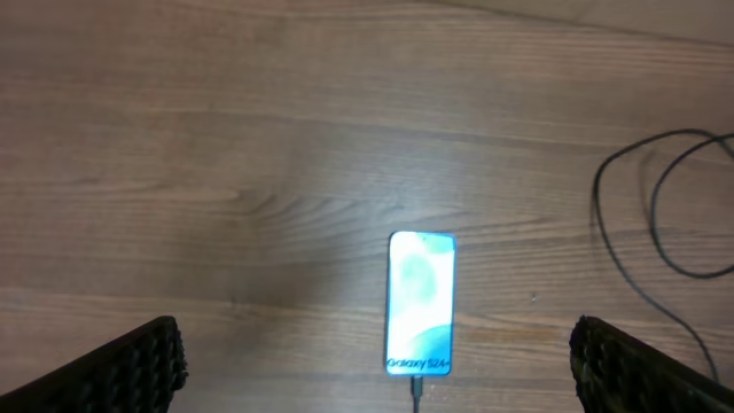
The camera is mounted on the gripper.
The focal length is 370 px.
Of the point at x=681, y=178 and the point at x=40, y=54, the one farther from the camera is the point at x=681, y=178.
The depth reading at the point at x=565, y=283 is 0.451 m.
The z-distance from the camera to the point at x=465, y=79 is 0.457 m.
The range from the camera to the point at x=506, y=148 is 0.456 m.
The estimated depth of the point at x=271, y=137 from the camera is 0.422 m.
